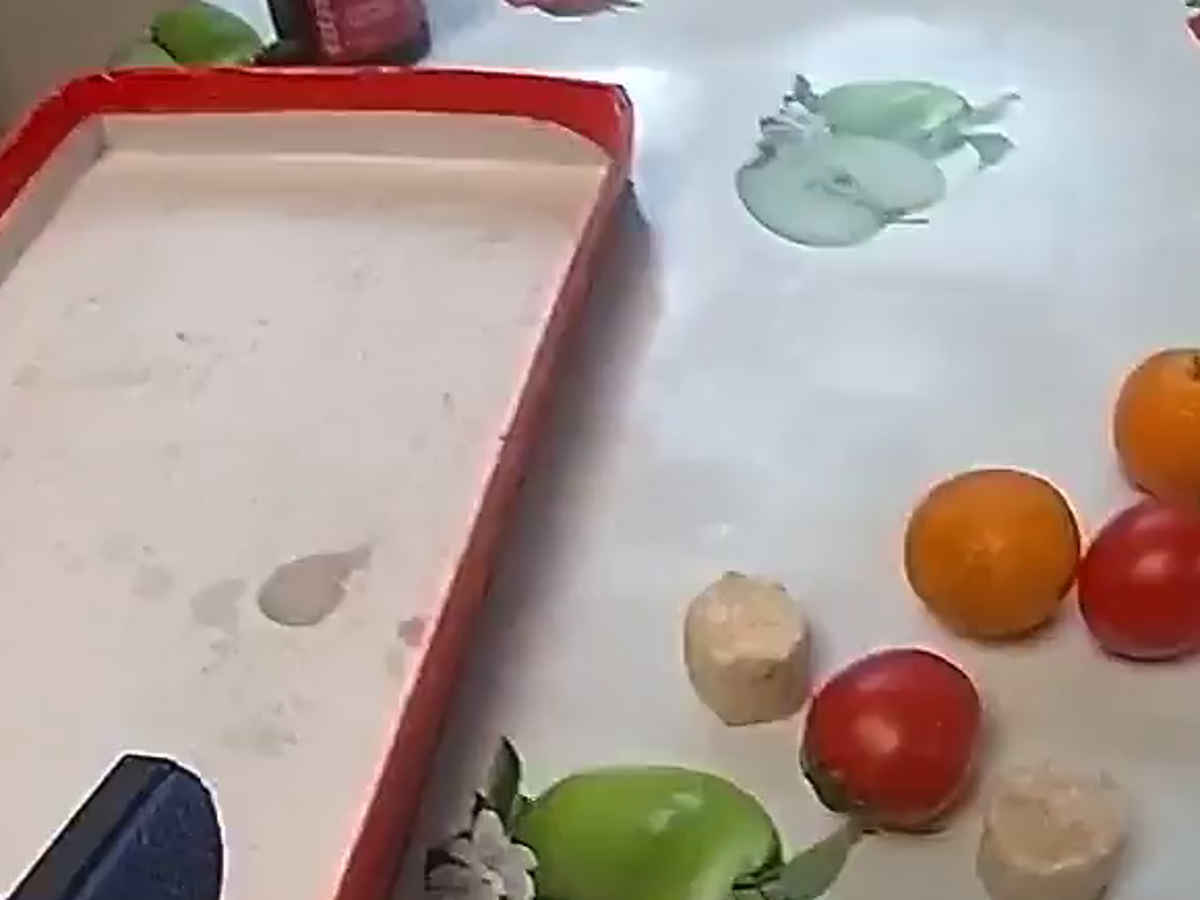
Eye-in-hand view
**Question:** Suppose a light puff of air blows the dark red tomato near 888,735 slightly toward the camera's right. Do the dark red tomato near 888,735 and the small red tomato near 1163,567 end up closer together or further apart?
**Answer:** Closer together.

**Question:** On a mirror-reversed display of this view, which side of the dark red tomato near 888,735 would the small red tomato near 1163,567 show up on, left or right?
**Answer:** Left.

